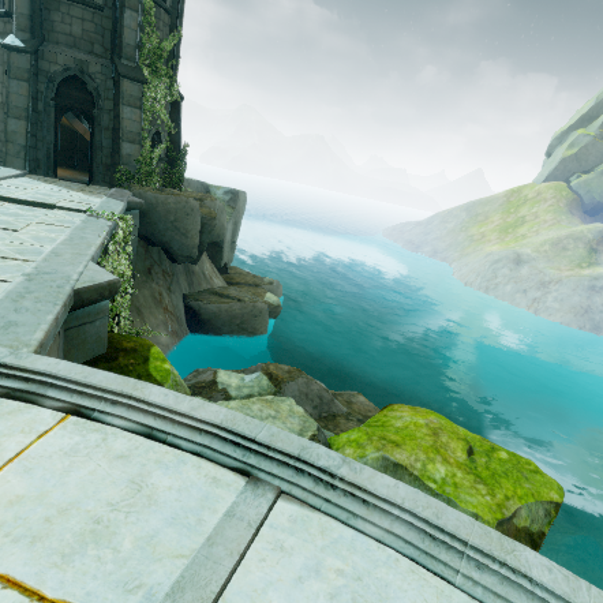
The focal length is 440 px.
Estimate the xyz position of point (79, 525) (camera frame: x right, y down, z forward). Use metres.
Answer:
(-1.22, 1.24, 2.25)

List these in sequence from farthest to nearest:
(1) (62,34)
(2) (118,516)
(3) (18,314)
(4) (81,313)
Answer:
1. (1) (62,34)
2. (4) (81,313)
3. (3) (18,314)
4. (2) (118,516)

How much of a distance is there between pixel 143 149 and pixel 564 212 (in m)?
54.4

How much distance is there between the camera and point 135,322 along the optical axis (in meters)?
15.2

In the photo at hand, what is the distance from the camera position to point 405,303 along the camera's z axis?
156ft

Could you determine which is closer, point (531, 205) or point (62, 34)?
point (62, 34)

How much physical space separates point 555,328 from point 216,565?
39.1 metres

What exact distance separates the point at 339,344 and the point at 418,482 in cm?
3258

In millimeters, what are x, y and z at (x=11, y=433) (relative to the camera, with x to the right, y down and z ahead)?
(-1977, 904, 2835)

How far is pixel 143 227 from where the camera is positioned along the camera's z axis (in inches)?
641

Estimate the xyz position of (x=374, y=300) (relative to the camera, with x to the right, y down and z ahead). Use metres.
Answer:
(7.94, 0.17, 48.44)

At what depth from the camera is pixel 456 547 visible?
2.53 metres

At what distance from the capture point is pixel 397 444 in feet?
24.3

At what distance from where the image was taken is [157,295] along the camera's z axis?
16.8 meters

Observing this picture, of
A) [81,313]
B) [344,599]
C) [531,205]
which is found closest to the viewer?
[344,599]

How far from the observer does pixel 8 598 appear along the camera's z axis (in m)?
1.81

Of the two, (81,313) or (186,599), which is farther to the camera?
(81,313)

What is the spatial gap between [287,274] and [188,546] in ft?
200

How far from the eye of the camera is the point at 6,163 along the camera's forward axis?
15432 mm

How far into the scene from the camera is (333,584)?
2.25 m

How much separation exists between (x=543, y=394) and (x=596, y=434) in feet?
12.6

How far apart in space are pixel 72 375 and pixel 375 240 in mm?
69545

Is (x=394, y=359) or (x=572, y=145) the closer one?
(x=394, y=359)
